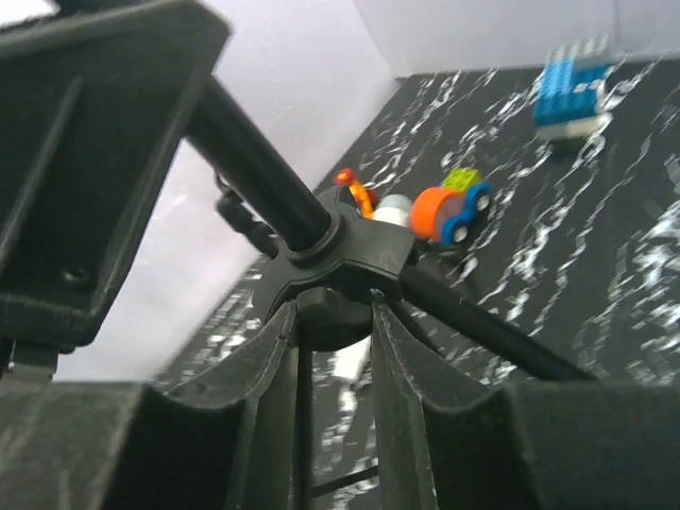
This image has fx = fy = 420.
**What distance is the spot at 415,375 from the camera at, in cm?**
Around 8.3 cm.

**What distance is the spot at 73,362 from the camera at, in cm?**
Around 61.2 cm.

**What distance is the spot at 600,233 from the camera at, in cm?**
Around 38.9 cm.

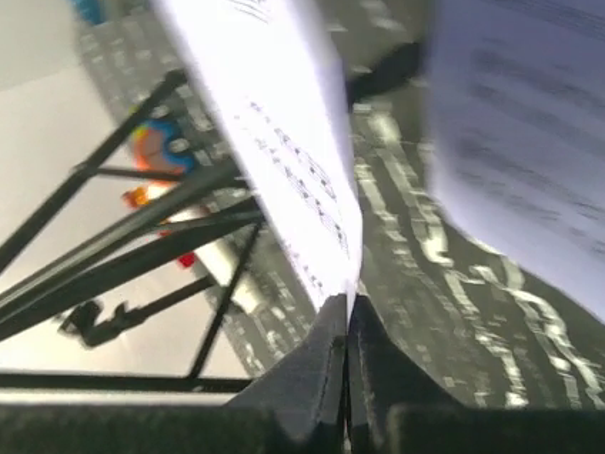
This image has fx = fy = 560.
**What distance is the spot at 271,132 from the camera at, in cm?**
Around 18.0 cm.

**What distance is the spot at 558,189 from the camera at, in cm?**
Around 22.4 cm.

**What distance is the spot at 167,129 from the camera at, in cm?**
Around 64.8 cm.

